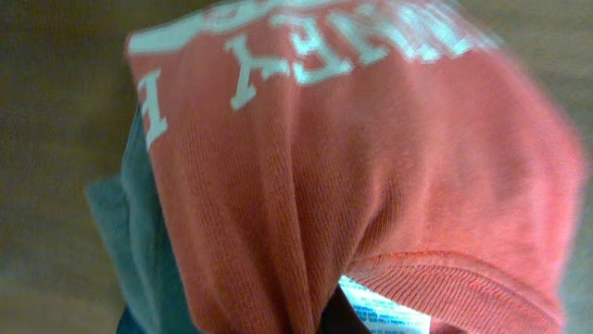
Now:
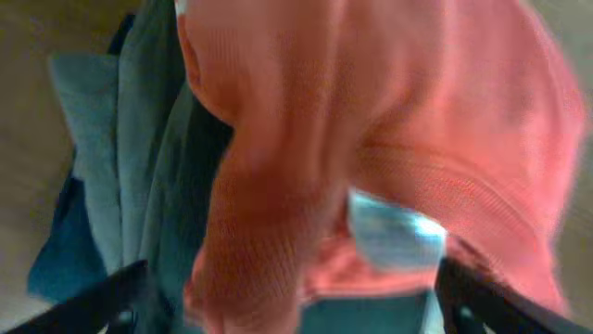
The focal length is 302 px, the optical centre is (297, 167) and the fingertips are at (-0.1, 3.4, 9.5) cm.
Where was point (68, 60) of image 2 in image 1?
[96, 184]
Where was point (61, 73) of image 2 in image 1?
[92, 197]
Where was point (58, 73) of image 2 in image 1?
[91, 198]
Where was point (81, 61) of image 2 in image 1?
[102, 184]
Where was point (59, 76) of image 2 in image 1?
[92, 200]
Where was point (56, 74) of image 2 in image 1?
[89, 199]
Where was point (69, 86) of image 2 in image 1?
[98, 206]
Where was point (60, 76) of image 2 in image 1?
[92, 199]
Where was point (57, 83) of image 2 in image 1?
[91, 206]
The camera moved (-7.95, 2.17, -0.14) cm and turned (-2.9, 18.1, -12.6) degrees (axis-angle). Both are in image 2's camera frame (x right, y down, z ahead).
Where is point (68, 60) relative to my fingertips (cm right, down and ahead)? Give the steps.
Same point in image 1: (96, 184)
Lens distortion: small
Corrected for the turn = (96, 184) rotated by (2.9, -18.1, 12.6) degrees = (-82, 99)
Parallax in x = -82 - 68 = -150 px
Pixels from centre = -82 - 297 = -379 px
Depth = (focal length × move right - pixels from centre × move ahead) / parallax = (302 × (-7.95) - (-379) × (-0.14)) / (-150) = (-2400.9 - 53.06) / (-150) = -2453.96 / (-150) = 16.4 cm
Right of the camera ≈ -12.7 cm
Down from the camera ≈ -5.8 cm
Offset = (right, down, depth) - fingertips = (-12.7, -5.8, 16.4) - (-0.1, 3.4, 9.5) = (-12.6, -9.2, 6.9) cm
Is that point where the fingertips would close? no
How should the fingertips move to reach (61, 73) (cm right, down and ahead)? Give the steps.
Same point in image 1: (92, 197)
Lens distortion: small
Corrected for the turn = (92, 197) rotated by (2.9, -18.1, 12.6) degrees = (-93, 115)
Parallax in x = -93 - 61 = -154 px
Pixels from centre = -93 - 297 = -390 px
Depth = (focal length × move right - pixels from centre × move ahead) / parallax = (302 × (-7.95) - (-390) × (-0.14)) / (-154) = (-2400.9 - 54.6) / (-154) = -2455.5 / (-154) = 15.9 cm
Right of the camera ≈ -12.6 cm
Down from the camera ≈ -5.0 cm
Offset = (right, down, depth) - fingertips = (-12.6, -5.0, 15.9) - (-0.1, 3.4, 9.5) = (-12.5, -8.4, 6.4) cm
Is that point where the fingertips would close? no
